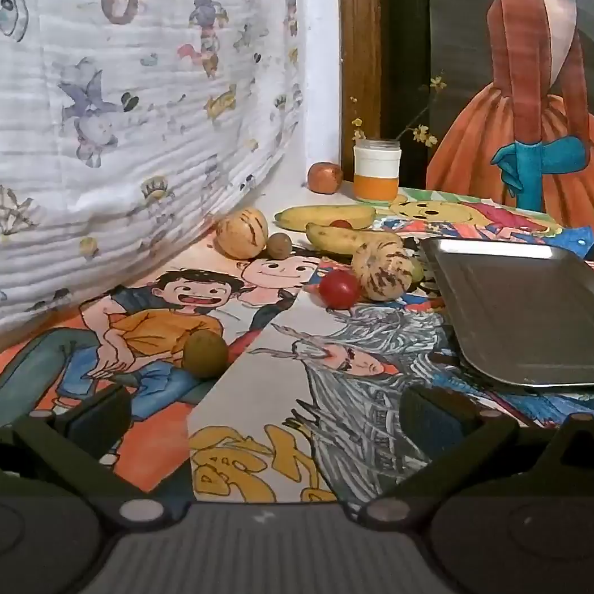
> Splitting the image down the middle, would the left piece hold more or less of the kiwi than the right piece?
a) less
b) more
b)
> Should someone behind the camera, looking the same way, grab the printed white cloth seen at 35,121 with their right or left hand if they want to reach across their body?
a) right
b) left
a)
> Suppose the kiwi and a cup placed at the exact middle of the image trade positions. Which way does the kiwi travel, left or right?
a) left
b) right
b)
